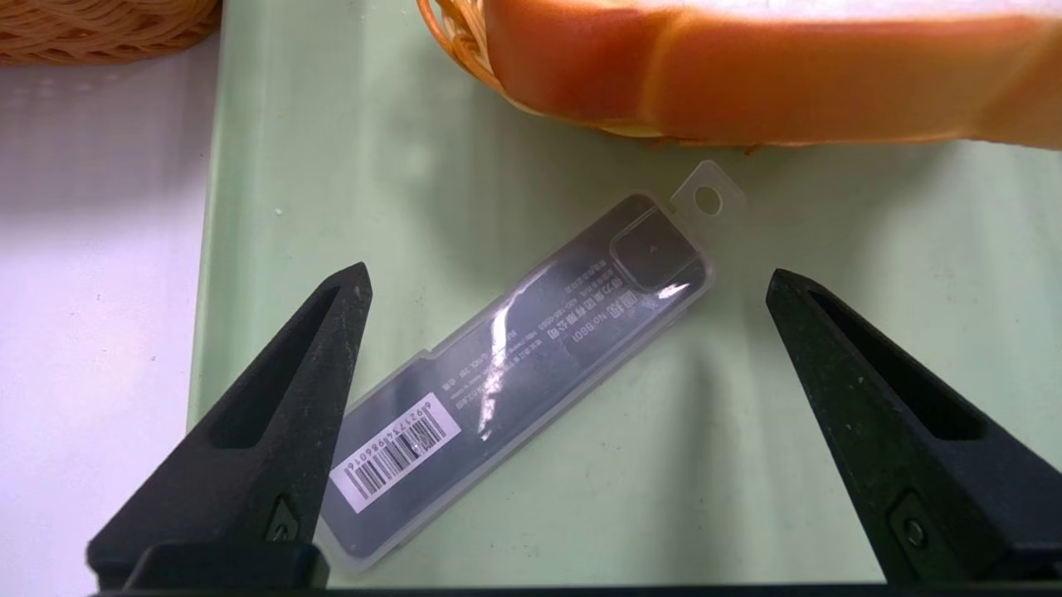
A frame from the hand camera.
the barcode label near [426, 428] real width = 1.3 centimetres.
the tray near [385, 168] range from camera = 17.2 centimetres.
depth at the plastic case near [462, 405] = 14.3 centimetres.
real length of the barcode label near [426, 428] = 3.4 centimetres.
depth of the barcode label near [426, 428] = 14.2 centimetres.
